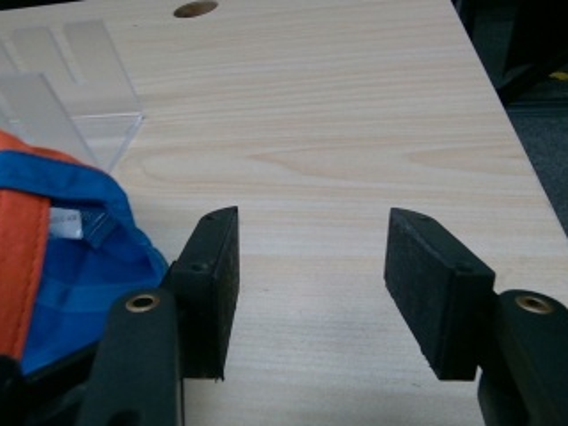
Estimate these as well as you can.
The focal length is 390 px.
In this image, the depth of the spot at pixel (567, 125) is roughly 112 centimetres.
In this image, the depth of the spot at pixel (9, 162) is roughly 12 centimetres.
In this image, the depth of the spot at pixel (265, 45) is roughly 34 centimetres.
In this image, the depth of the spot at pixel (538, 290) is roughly 15 centimetres.
